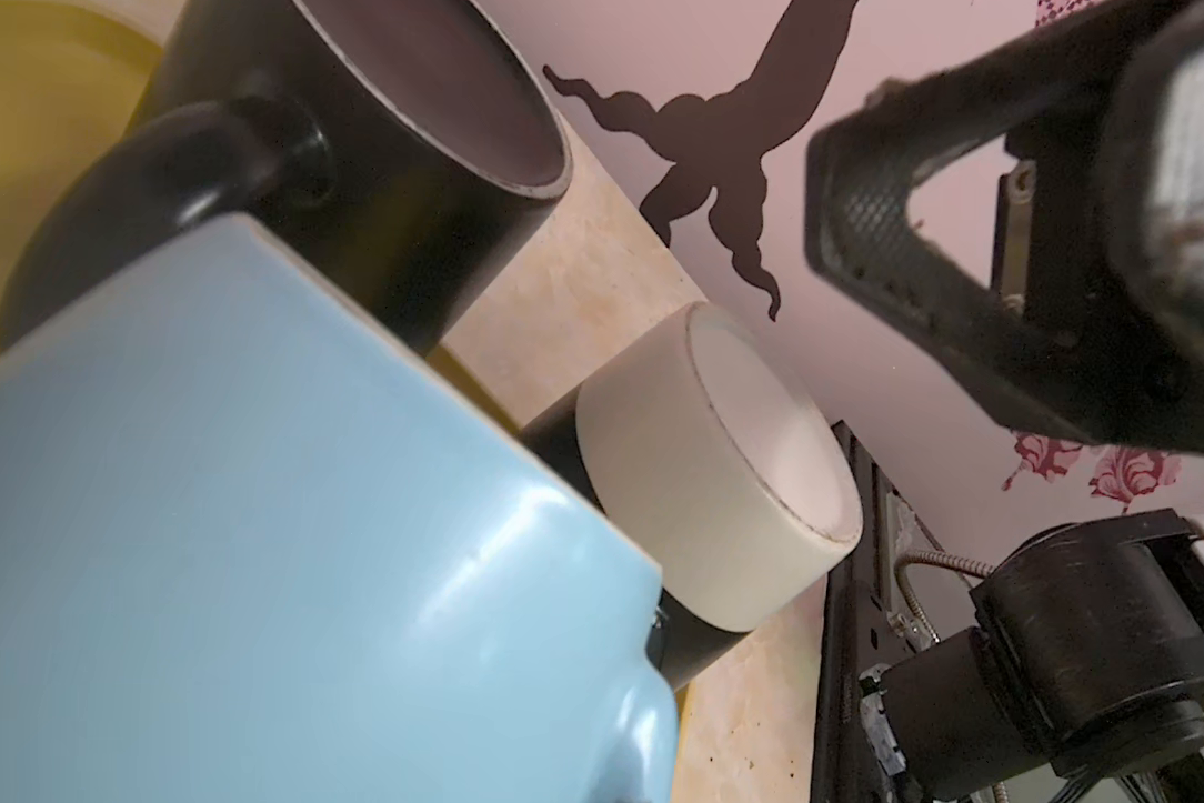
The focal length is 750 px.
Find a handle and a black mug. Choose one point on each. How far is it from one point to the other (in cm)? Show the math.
Handle: pixel (217, 157), depth ≈ 12.1 cm
Black mug: pixel (343, 110), depth ≈ 13.3 cm
Difference in the image plane ≈ 2.1 cm
Depth difference = 13.3 − 12.1 = 1.2 cm
Total distance = √(difference in the image plane² + depth difference²) = √(2.1² + 1.2²) = 2.4 cm
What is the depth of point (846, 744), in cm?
34.6
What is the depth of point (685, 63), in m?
0.55
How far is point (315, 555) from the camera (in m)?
0.06
